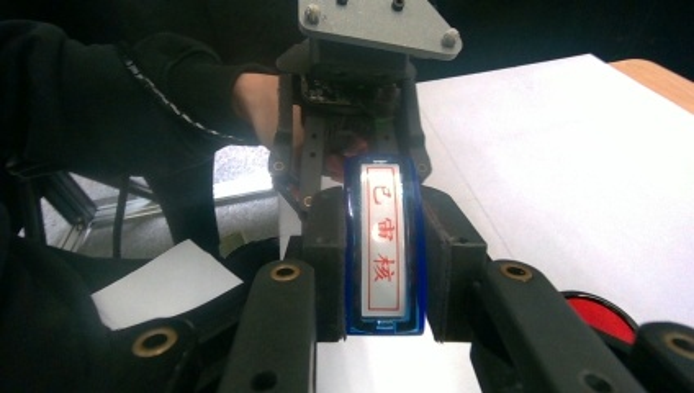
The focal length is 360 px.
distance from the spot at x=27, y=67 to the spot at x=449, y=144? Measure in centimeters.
39.7 centimeters
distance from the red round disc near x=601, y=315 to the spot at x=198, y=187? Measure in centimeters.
42.9 centimeters
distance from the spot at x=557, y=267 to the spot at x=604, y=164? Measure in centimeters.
15.8 centimeters
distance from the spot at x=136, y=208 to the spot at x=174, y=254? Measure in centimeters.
122.6 centimeters
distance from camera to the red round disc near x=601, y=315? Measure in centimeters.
25.0 centimeters
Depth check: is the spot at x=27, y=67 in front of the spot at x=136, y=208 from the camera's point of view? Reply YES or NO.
YES
